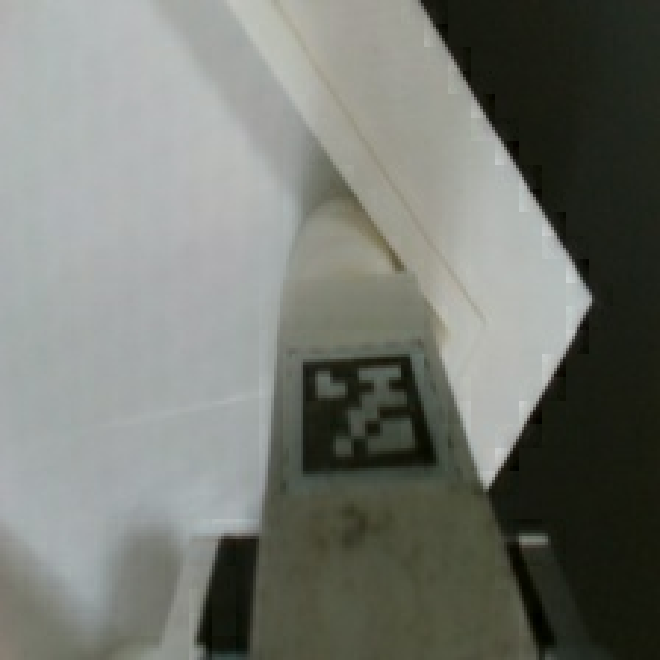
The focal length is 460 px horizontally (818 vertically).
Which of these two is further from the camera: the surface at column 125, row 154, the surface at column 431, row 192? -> Comparing how far the surface at column 125, row 154 and the surface at column 431, row 192 are from the camera, the farther is the surface at column 125, row 154.
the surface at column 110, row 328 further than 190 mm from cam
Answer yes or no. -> no
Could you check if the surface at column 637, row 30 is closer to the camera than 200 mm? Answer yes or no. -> yes
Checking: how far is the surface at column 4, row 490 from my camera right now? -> From where the picture was taken, the surface at column 4, row 490 is about 154 mm away.
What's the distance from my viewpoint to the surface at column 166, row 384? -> The camera depth at the surface at column 166, row 384 is 149 mm.
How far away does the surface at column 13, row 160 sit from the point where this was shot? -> The surface at column 13, row 160 is at a depth of 133 mm.
